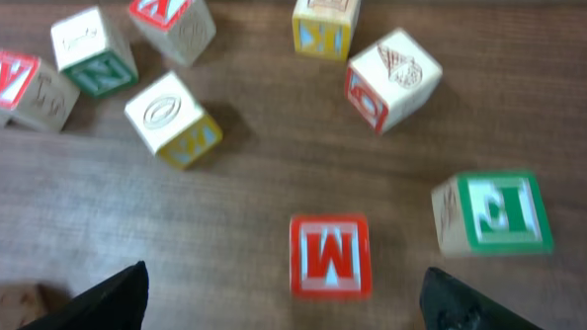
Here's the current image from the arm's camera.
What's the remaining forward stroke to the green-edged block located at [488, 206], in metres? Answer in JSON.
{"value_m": 0.03}
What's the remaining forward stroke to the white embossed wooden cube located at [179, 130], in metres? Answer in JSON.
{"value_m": 0.07}
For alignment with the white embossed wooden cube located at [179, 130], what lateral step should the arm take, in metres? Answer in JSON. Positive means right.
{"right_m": -0.05}
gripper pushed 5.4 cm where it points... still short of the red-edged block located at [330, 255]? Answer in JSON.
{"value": false}
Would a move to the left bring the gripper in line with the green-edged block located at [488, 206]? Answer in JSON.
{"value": false}
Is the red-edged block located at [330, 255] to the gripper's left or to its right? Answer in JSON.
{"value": "right"}
